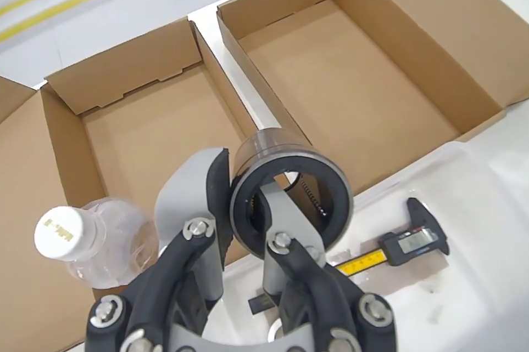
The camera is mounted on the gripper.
Is the width of the white cap above 1.8 centimeters? Reply YES or NO. -> YES.
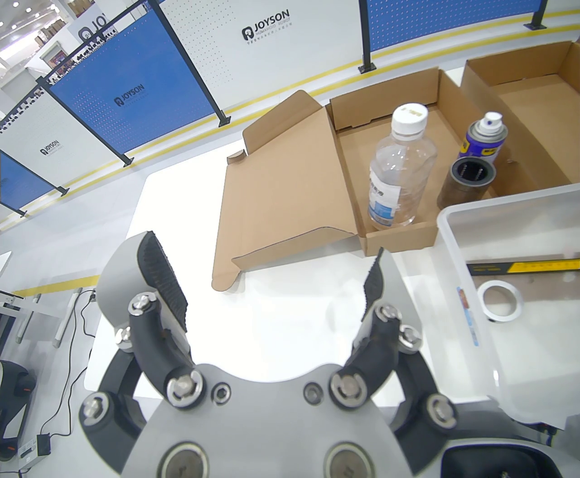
Is the width of the spray can near (486,135) above 6.4 centimeters? Reply YES or NO. -> NO.
